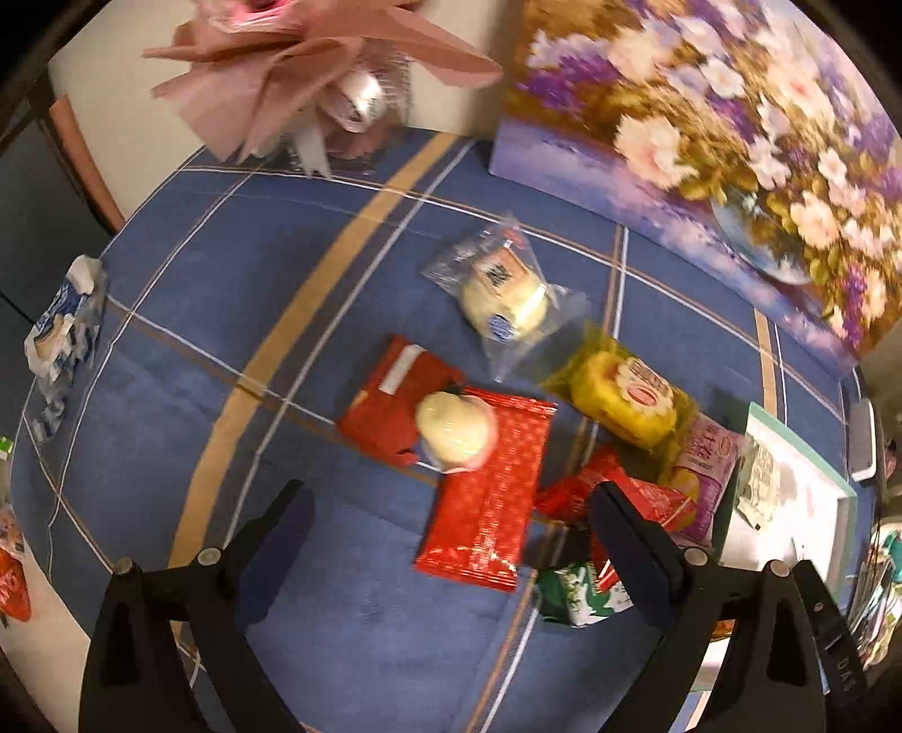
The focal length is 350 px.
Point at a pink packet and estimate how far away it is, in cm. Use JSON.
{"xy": [703, 469], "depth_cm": 17.6}
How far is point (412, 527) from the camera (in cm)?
19.4
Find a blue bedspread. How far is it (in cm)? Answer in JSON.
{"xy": [261, 288], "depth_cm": 25.2}
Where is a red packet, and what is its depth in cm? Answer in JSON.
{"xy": [480, 520], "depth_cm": 19.0}
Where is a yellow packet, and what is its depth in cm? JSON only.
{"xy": [602, 380], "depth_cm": 19.6}
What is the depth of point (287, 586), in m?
0.173
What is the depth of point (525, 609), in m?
0.178
